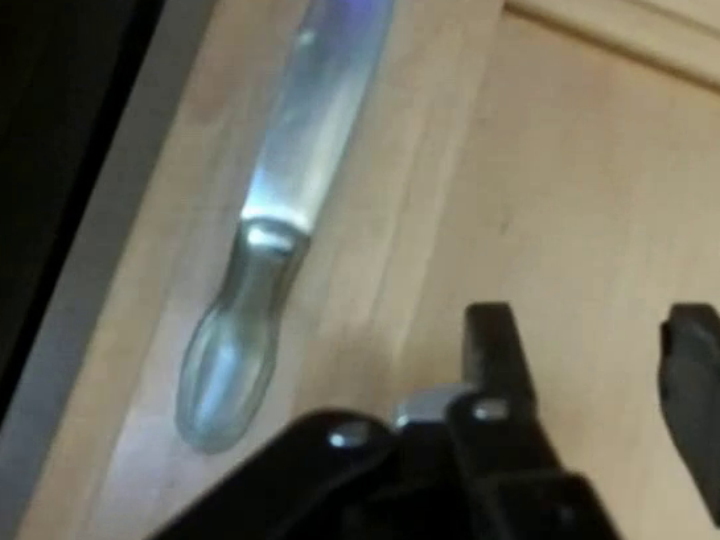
Does pixel column 262, row 305 fall at a range of less than 40 cm from the camera? yes
Estimate, in the real 3D scene, the distance from pixel column 79, row 433 to pixel column 577, row 206. Report lengths in cm. Number only. 13.2
I need to know: is pixel column 699, row 288 over 10 cm from the camera? yes
